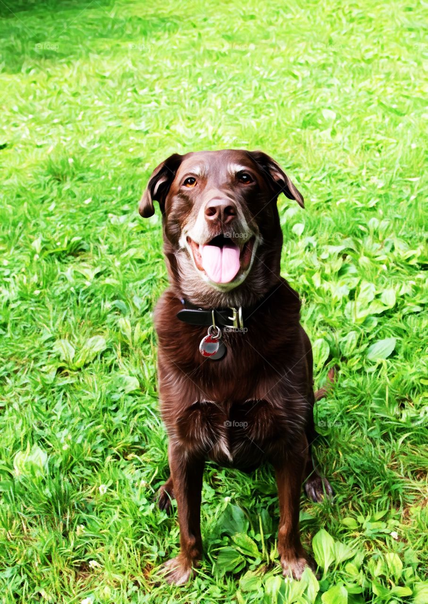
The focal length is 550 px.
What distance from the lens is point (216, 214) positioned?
1865 mm

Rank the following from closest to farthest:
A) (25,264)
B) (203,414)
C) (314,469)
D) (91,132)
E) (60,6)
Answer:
(203,414) < (314,469) < (25,264) < (91,132) < (60,6)

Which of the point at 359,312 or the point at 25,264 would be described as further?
the point at 25,264

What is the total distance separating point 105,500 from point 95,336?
1.03 metres

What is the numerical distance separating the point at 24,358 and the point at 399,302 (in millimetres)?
2113

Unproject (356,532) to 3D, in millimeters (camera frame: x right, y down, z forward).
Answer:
(554, 895, 2133)

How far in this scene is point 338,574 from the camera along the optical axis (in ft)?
6.54

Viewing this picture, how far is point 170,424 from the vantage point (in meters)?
2.05

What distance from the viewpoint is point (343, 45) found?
694 cm

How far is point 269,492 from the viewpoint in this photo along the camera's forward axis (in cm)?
238

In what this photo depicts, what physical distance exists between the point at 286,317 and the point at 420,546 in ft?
3.23

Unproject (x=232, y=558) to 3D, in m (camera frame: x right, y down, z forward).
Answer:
(0.07, 0.98, 2.09)

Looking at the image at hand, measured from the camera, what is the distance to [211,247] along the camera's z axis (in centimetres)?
196

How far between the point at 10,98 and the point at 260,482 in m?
6.10

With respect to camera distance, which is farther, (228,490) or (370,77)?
(370,77)

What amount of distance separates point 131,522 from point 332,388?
45.3 inches

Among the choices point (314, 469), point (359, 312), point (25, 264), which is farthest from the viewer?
point (25, 264)

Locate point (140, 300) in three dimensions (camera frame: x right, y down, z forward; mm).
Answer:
(-443, -10, 3311)

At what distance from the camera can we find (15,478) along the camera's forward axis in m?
2.35

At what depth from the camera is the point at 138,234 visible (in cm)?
399

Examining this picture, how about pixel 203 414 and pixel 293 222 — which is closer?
pixel 203 414

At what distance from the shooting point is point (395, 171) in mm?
4238

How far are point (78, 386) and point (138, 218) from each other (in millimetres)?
1681
